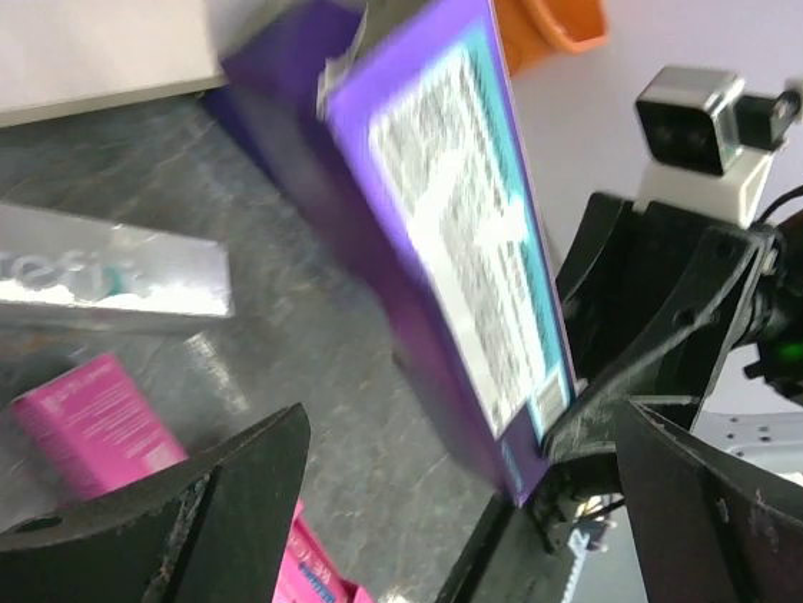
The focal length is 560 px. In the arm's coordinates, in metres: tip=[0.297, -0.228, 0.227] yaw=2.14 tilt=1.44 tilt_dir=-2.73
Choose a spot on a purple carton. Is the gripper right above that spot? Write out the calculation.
Purple carton: at (374, 115)
Spot straight below the gripper: (118, 516)
Error right in the image: about -0.061 m (as if seen from straight overhead; perspective puts the point's pixel right of the landing spot)
Error up in the image: about 0.037 m
Image right, in the arm's axes = (cos(yaw), sin(yaw)) = (cos(2.14), sin(2.14)) = (-0.539, 0.842)
Image up, in the arm's axes = (-sin(yaw), cos(yaw)) = (-0.842, -0.539)
Move = error right * image right + error up * image up = -0.061 * (-0.539, 0.842) + 0.037 * (-0.842, -0.539) = (0.002, -0.071) m
Target = tip + move = (0.297, -0.228) + (0.002, -0.071) = (0.299, -0.299) m
Length of the move = sqrt(0.002^2 + (-0.071)^2) = 0.071 m
Lined up (within 0.02 m)? 0.071 >= 0.02, so no
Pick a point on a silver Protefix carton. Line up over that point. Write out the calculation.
Silver Protefix carton: at (75, 272)
Spot straight below the gripper: (118, 516)
Error right in the image: about -0.061 m
Error up in the image: about 0.091 m
Image right, in the arm's axes = (cos(yaw), sin(yaw)) = (cos(2.14), sin(2.14)) = (-0.539, 0.842)
Image up, in the arm's axes = (-sin(yaw), cos(yaw)) = (-0.842, -0.539)
Move = error right * image right + error up * image up = -0.061 * (-0.539, 0.842) + 0.091 * (-0.842, -0.539) = (-0.044, -0.100) m
Target = tip + move = (0.297, -0.228) + (-0.044, -0.100) = (0.253, -0.328) m
Length of the move = sqrt((-0.044)^2 + (-0.100)^2) = 0.109 m
Lined up already (within 0.02 m)? 0.109 >= 0.02, so no
